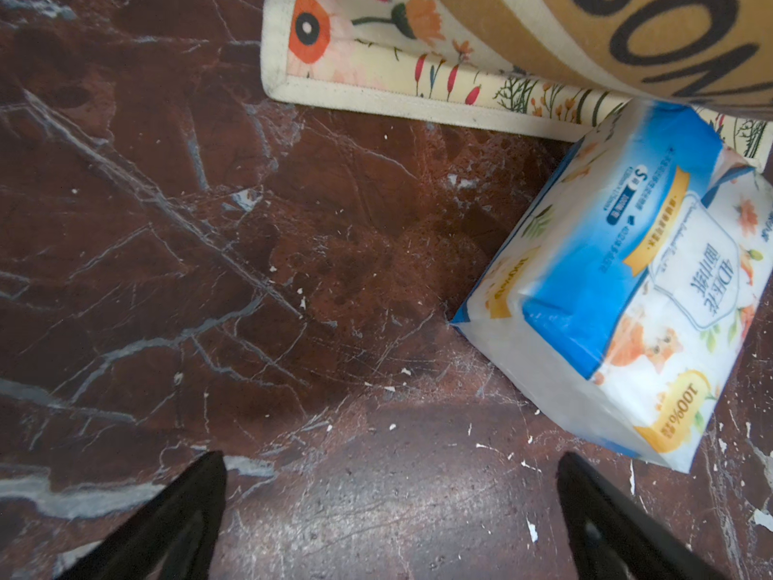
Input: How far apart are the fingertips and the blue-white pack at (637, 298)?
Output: 103 mm
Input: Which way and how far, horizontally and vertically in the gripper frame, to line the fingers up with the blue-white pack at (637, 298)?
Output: 88 mm to the right / 31 mm up
